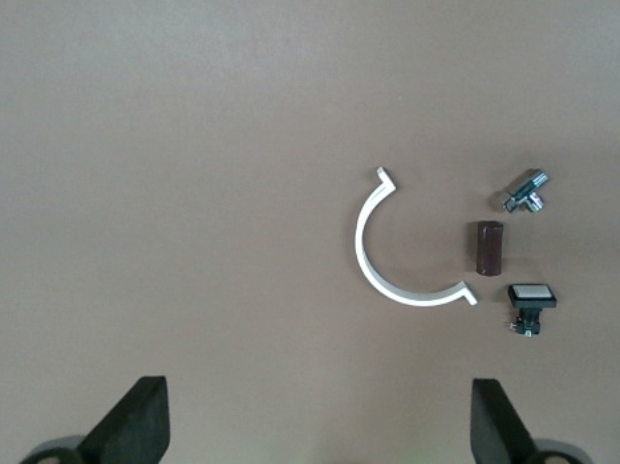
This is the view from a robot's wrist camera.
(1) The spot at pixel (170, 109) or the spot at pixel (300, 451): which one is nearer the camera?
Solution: The spot at pixel (170, 109).
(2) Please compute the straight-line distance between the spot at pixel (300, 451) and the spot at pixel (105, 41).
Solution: 577 millimetres.
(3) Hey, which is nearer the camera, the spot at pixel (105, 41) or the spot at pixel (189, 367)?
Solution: The spot at pixel (105, 41).
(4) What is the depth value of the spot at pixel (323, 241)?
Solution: 630 millimetres.
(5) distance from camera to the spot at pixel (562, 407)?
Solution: 655 millimetres.
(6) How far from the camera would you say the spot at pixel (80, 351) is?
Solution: 714 millimetres.
